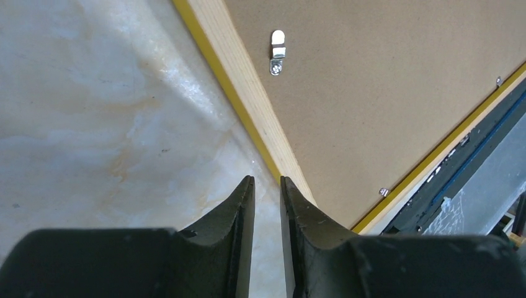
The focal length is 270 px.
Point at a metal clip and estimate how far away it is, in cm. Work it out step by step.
Pixel: (278, 35)
Edges: (276, 75), (279, 30)
Apparent size = √((279 - 276)² + (75 - 30)²) = 45 px
Physical size ≈ 2.4 cm
Depth = focal length · physical size / apparent size = 270 · 2.4 / 45 = 14.4 cm
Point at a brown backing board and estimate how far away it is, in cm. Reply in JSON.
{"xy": [395, 64], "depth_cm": 21.0}
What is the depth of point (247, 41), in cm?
13.8
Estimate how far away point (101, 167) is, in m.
0.134
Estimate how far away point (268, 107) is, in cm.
15.7
